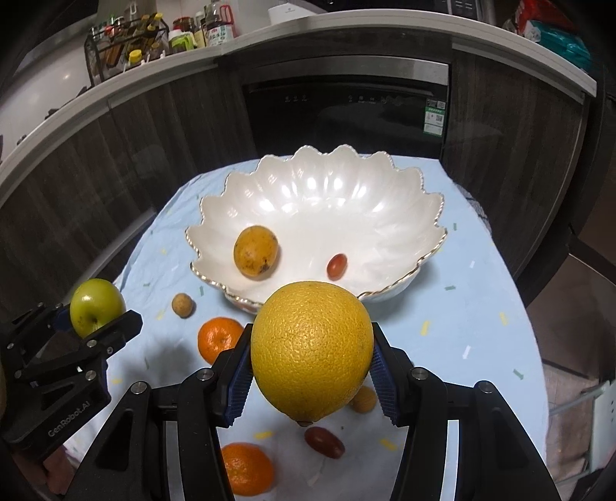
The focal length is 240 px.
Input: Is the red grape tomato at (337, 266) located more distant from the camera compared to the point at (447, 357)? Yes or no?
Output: yes
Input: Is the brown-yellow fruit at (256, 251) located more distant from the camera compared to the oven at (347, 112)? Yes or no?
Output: no
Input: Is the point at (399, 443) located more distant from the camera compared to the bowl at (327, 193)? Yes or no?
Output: no
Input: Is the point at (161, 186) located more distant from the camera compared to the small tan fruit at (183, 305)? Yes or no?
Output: yes
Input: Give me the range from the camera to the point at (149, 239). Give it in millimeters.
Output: ~333 mm
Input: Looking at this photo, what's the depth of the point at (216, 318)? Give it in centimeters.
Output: ~19.3 cm
